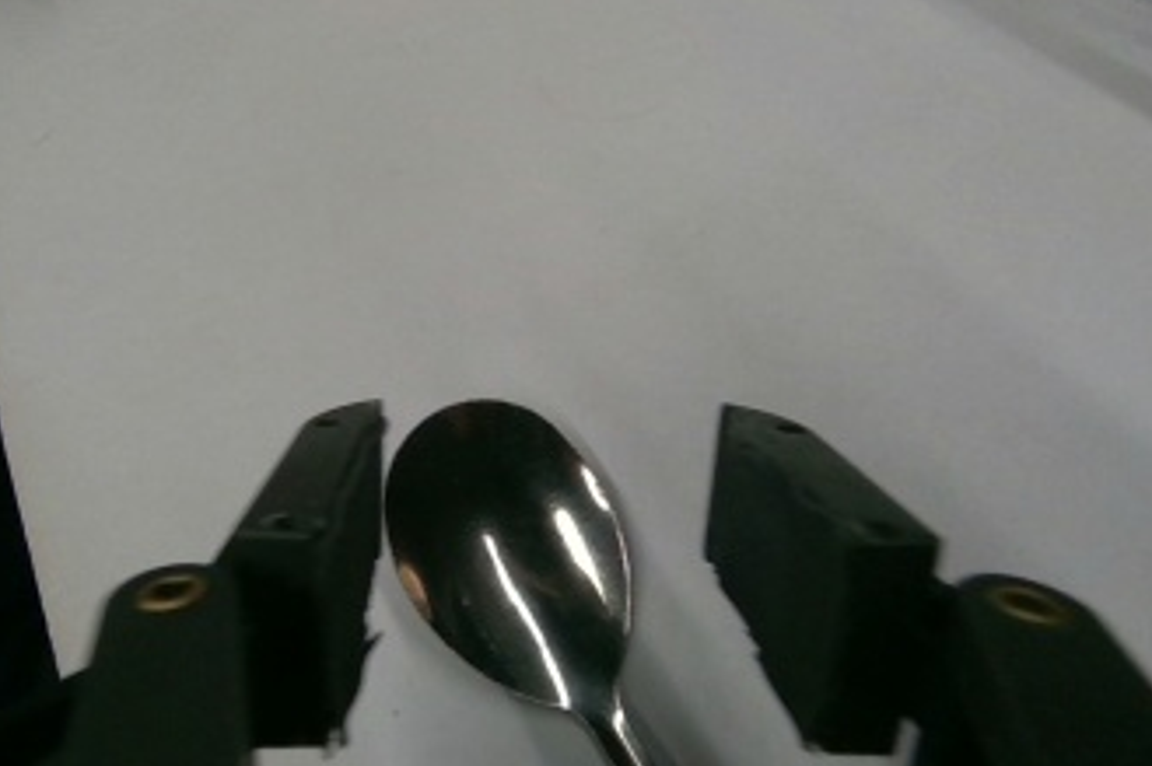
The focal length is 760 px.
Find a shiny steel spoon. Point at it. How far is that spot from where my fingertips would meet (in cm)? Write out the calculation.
Where the fingertips would meet: at (532, 446), depth ~ 11.2 cm
Shiny steel spoon: at (512, 543), depth ~ 10.8 cm
Ahead = object depth - fingertip depth = 10.8 - 11.2 = -0.4 cm
Right of the fingertips ~ -0.3 cm
Down from the fingertips ~ 1.4 cm
Straight-line distance = sqrt(ahead**2 + right**2 + down**2) = sqrt((-0.4)**2 + (-0.3)**2 + 1.4**2) = 1.5 cm
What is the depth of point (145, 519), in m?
0.151
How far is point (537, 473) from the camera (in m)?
0.115
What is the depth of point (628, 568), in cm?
12.0
